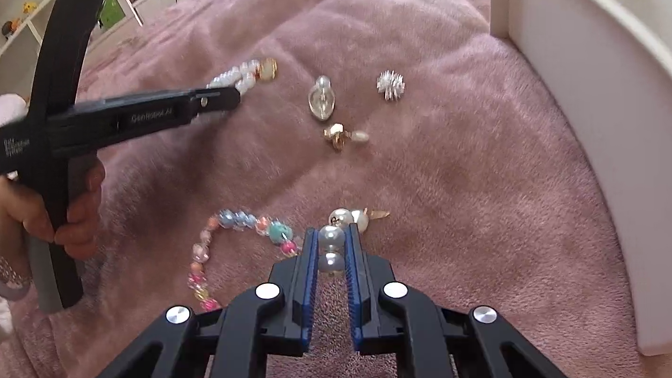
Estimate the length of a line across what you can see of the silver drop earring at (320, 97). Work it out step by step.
Physical size ≈ 3.1 cm
Endpoints: (319, 76), (323, 121)
Apparent size = √((323 - 319)² + (121 - 76)²) = 45 px
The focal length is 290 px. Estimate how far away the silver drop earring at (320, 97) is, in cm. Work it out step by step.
Distance = focal length × physical size / apparent size = 290 × 3.1 / 45 = 20.0 cm
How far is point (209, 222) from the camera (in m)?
0.170
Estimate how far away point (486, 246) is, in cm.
12.6
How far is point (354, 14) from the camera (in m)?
0.256
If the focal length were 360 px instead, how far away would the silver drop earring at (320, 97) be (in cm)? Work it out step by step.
Distance = focal length × physical size / apparent size = 360 × 3.1 / 45 = 24.8 cm
